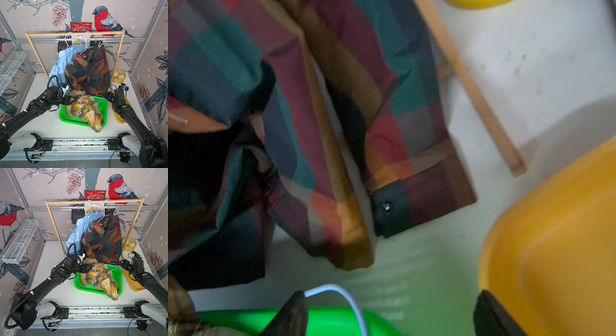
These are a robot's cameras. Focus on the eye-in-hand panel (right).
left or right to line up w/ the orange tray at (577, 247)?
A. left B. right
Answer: B
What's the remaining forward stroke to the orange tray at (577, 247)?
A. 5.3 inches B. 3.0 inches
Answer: B
